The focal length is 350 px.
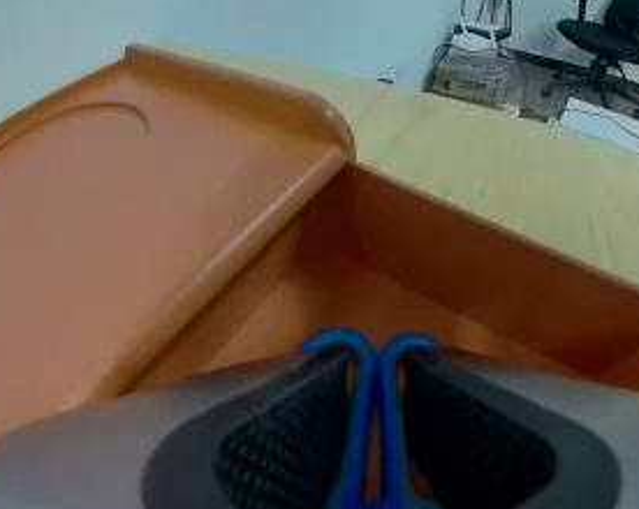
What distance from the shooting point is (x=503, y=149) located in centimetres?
21.8

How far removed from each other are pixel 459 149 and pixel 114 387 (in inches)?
9.00

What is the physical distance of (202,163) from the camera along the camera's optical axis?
112 millimetres

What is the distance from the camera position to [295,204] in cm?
10.2

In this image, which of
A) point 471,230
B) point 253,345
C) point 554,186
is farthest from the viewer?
point 554,186

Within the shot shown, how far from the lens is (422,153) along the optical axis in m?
0.22

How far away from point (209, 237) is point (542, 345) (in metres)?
0.13

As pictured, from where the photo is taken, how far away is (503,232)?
10.1 cm

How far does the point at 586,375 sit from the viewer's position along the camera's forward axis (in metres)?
0.12

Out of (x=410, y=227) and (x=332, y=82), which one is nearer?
(x=410, y=227)

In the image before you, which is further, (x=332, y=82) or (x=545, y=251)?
(x=332, y=82)

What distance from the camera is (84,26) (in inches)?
12.42

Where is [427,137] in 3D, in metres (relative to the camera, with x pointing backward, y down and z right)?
(-0.231, -0.083, 0.076)

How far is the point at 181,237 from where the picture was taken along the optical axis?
3.78 inches

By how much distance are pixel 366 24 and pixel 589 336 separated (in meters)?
0.98

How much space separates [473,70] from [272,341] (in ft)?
5.40

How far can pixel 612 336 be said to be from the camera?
10.2 centimetres

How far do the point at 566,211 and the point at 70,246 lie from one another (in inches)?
9.37

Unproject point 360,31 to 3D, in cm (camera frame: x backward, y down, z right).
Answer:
(-81.3, -59.9, 9.5)

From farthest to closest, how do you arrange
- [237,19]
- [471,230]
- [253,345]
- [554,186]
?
[237,19] → [554,186] → [253,345] → [471,230]

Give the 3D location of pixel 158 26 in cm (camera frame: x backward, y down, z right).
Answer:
(-39.0, -28.9, -22.6)

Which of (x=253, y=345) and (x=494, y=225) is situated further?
(x=253, y=345)

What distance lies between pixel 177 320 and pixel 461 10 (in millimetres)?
2175
